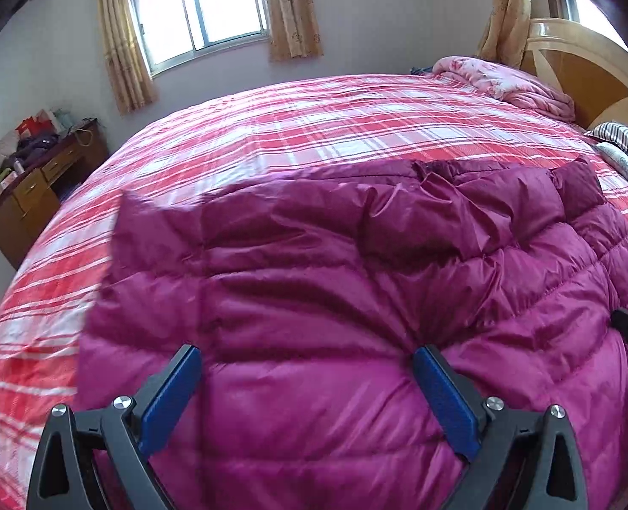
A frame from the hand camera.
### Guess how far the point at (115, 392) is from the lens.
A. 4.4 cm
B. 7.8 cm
B. 7.8 cm

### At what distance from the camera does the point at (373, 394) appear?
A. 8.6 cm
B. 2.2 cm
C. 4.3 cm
A. 8.6 cm

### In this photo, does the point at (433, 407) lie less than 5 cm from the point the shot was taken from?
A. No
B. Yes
A. No

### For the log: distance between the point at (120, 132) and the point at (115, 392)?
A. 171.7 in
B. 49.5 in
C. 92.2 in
C. 92.2 in

